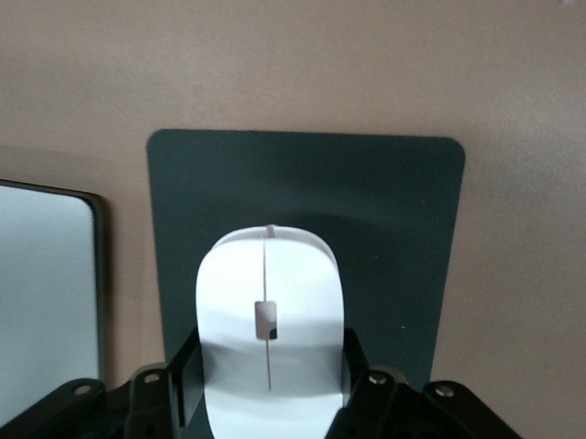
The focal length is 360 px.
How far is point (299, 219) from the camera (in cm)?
19.3
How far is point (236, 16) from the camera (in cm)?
16.9
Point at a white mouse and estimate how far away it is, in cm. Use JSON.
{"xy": [269, 302], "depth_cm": 13.0}
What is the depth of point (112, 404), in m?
0.108
